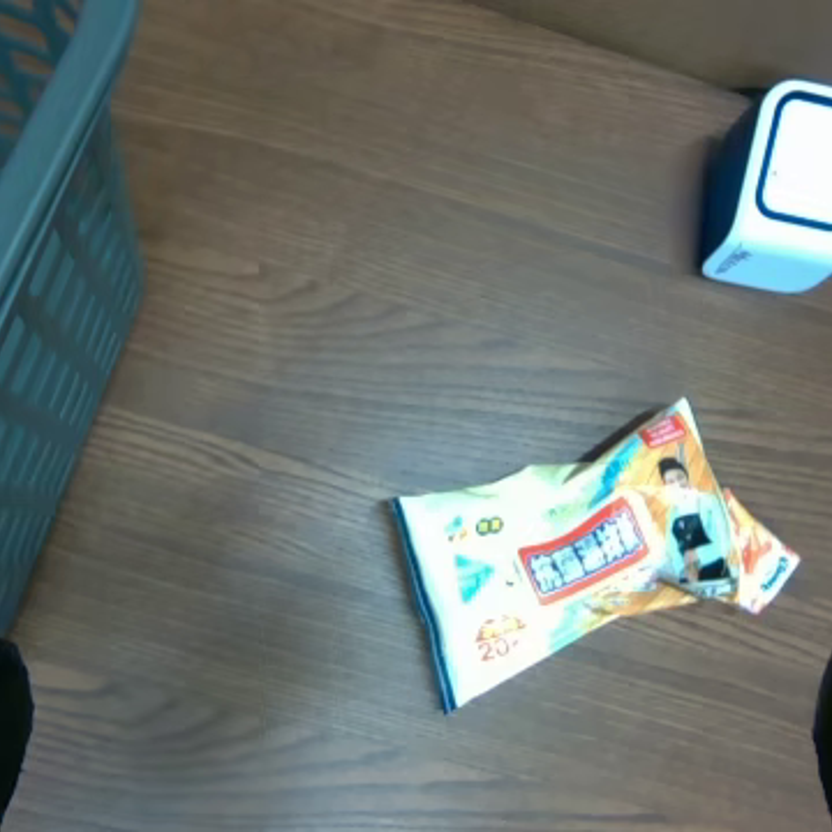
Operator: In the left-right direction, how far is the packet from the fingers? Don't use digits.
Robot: right four inches
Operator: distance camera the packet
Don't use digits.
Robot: nineteen inches
